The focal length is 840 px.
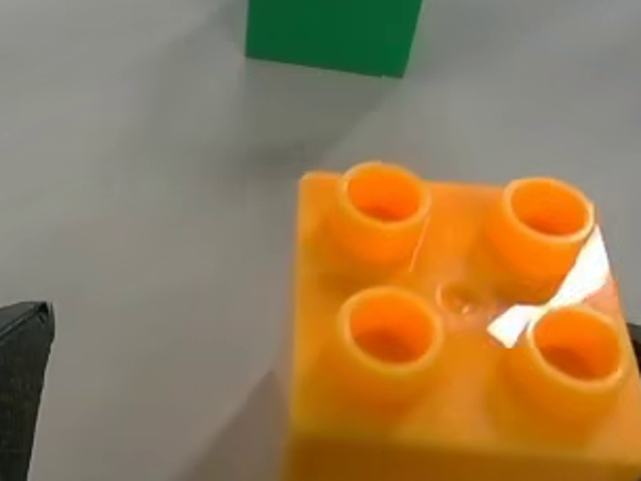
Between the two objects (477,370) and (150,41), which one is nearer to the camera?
(477,370)

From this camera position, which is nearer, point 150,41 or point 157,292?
point 157,292

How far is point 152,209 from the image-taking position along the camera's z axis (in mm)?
136

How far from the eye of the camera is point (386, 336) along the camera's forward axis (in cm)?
7.5

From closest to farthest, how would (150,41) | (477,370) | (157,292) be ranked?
(477,370)
(157,292)
(150,41)

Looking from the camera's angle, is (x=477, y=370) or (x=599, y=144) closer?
(x=477, y=370)

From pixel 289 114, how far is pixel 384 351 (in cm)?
8.9

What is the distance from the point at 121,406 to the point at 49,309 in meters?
0.017

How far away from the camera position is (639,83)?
0.168 meters

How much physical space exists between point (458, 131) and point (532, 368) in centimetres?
9.1

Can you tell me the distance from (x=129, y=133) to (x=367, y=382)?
93 millimetres

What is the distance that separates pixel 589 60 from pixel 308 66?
0.056 metres

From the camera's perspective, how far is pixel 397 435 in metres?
0.071

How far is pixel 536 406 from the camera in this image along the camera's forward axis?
2.84 inches

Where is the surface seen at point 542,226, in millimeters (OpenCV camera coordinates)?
(22, -1, 86)

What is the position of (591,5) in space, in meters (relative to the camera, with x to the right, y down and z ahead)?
(0.058, -0.050, 0.186)

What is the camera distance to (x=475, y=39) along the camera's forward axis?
17.6cm

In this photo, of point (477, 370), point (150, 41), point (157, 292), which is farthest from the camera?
point (150, 41)

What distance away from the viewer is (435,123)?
15.8cm

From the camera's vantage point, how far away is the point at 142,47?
16.7cm

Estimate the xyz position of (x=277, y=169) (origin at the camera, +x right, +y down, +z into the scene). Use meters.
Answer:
(-0.008, -0.012, 0.146)

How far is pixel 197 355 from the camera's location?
11.6cm

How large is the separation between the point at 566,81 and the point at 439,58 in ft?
0.081
